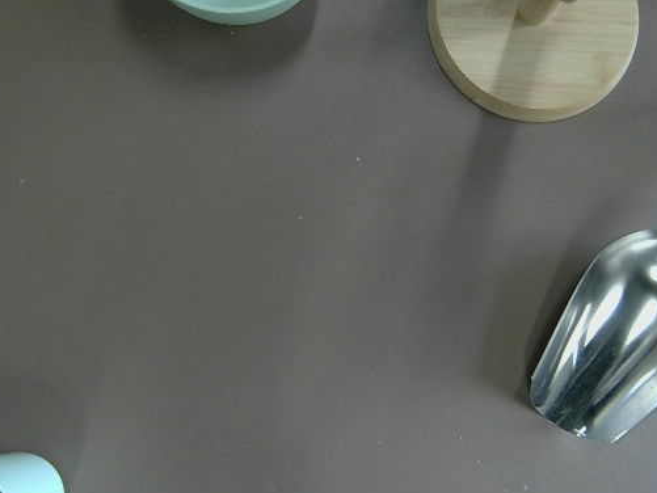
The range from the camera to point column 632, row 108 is 424 mm.
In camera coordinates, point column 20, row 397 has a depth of 395 mm.
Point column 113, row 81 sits 422 mm from the camera.
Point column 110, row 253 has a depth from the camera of 407 mm.
